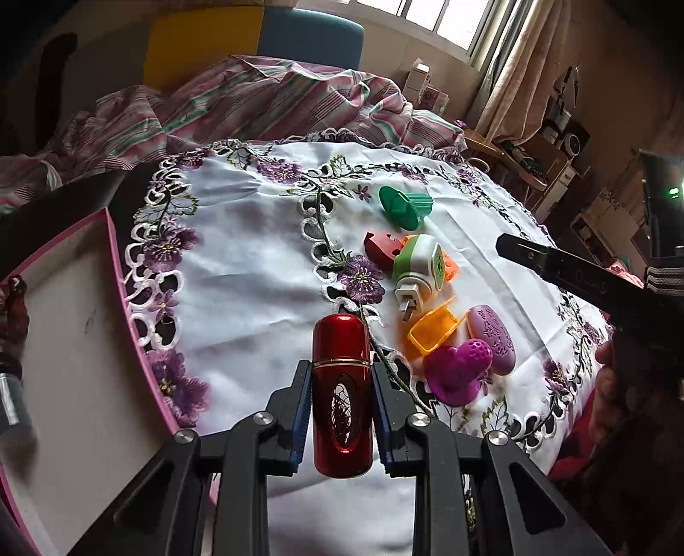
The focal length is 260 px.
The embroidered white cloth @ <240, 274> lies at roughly 21.2 cm from the camera.
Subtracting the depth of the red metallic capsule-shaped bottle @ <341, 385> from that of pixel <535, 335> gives 16.2 cm.
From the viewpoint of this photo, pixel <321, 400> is 10.2 cm away.
